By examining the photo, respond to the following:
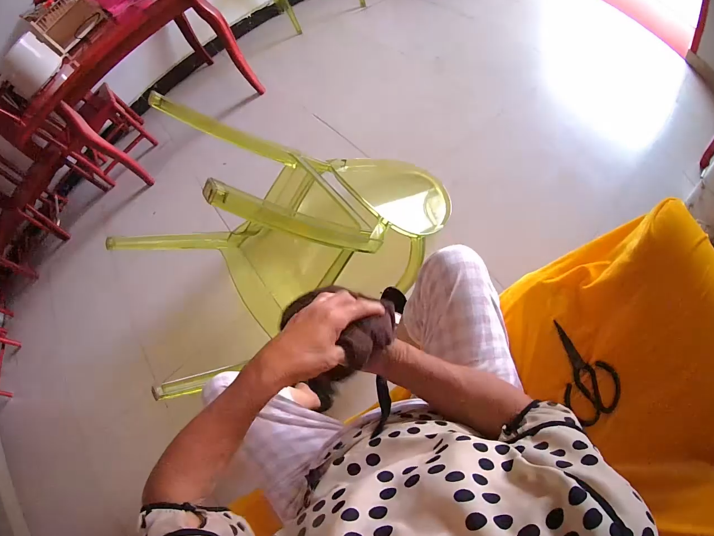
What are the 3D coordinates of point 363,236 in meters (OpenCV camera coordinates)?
(0.016, -0.073, 0.795)

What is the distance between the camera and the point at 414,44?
59.04 inches

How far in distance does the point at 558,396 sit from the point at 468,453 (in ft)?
0.993

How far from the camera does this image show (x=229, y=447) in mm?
300

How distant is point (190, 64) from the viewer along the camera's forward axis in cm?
193.2

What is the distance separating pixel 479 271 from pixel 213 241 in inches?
34.20

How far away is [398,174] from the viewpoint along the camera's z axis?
1.151 meters

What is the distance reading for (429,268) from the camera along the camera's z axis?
0.554m

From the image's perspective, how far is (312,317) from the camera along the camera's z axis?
349mm

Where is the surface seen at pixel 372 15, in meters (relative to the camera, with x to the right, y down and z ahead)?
(0.174, -1.594, 1.731)

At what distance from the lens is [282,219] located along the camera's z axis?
0.582 metres

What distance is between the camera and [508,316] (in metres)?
0.541

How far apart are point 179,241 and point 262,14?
211.0 centimetres

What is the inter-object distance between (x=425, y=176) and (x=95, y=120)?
5.966 feet

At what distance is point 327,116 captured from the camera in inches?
57.91

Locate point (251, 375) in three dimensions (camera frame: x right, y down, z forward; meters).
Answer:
(-0.100, 0.104, 0.309)

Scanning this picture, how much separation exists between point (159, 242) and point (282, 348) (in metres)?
0.924
